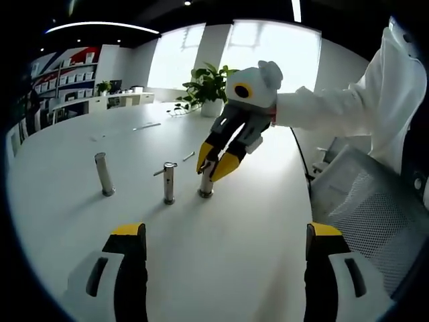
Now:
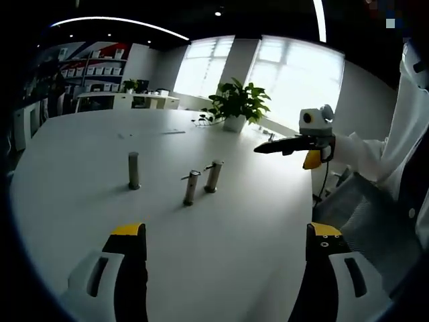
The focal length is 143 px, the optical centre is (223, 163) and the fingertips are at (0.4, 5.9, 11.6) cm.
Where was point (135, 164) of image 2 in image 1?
[104, 167]
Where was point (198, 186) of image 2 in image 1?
[178, 181]
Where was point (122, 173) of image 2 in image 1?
[95, 179]
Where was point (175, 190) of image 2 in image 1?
[153, 189]
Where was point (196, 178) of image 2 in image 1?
[171, 171]
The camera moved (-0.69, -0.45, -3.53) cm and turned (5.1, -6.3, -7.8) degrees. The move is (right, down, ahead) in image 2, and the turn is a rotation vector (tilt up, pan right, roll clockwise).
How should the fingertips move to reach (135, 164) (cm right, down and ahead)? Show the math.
Same point in image 1: (104, 167)
Lens distortion: too large to triangulate
Depth ≈ 20.1 cm
Right of the camera ≈ -14.4 cm
Down from the camera ≈ 0.1 cm
From the fingertips = (right, down, depth) − fingertips = (-14.4, 0.1, 20.1) − (0.4, 5.9, 11.6) = (-14.8, -5.8, 8.5) cm
Is that point where the fingertips would close? no
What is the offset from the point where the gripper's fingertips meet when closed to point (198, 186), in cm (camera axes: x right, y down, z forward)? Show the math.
Same point in image 1: (178, 181)
Lens distortion: small
Without the rotation = (178, 181) rotated by (-5.1, 6.3, 7.8) degrees = (191, 188)
Shift in x = 191 − 198 = -7 px, too small to triangulate
Depth ≈ 29.1 cm
Right of the camera = (x − centre x) × depth / focal length = (198 − 223) × 29.1 / 143 = -5.1 cm
Down from the camera = (y − centre y) × depth / focal length = (186 − 163) × 29.1 / 143 = 4.7 cm
From the fingertips = (right, down, depth) − fingertips = (-5.1, 4.7, 29.1) − (0.4, 5.9, 11.6) = (-5.5, -1.2, 17.5) cm
Is that point where the fingertips would close? no
